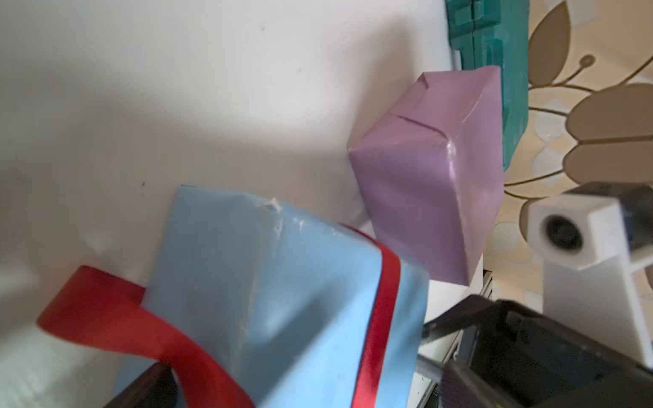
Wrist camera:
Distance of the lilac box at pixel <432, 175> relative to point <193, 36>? Around 16cm.
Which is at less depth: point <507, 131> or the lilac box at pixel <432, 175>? The lilac box at pixel <432, 175>.
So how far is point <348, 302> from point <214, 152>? Around 10cm.
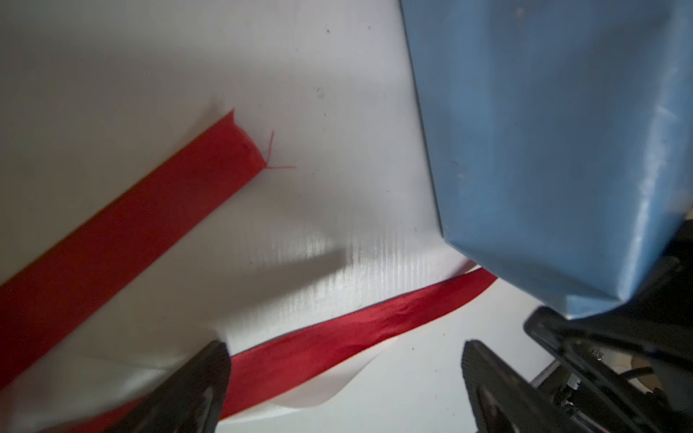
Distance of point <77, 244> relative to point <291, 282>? Around 7cm.
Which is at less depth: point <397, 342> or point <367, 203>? Point <367, 203>.
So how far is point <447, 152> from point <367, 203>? Around 4cm.
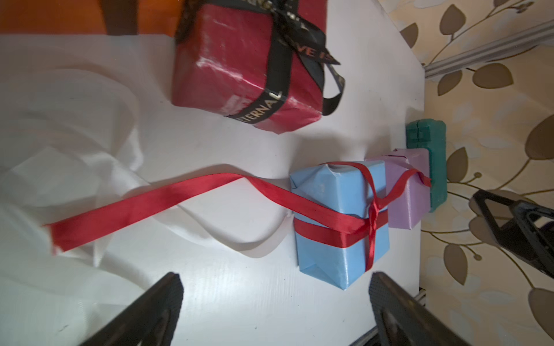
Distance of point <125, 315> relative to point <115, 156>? Around 13cm.
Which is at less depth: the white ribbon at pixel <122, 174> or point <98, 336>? Point <98, 336>.
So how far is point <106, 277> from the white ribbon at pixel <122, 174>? Around 8cm.
